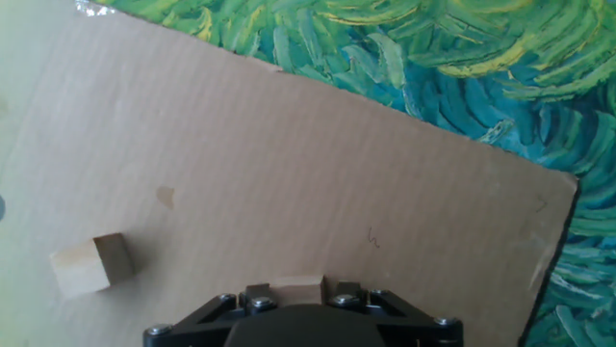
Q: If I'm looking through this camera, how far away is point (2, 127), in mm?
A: Approximately 237 mm.
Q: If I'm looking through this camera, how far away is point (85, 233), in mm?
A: Approximately 213 mm.
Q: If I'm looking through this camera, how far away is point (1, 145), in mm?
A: Approximately 235 mm.
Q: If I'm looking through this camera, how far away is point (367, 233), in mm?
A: Approximately 201 mm.
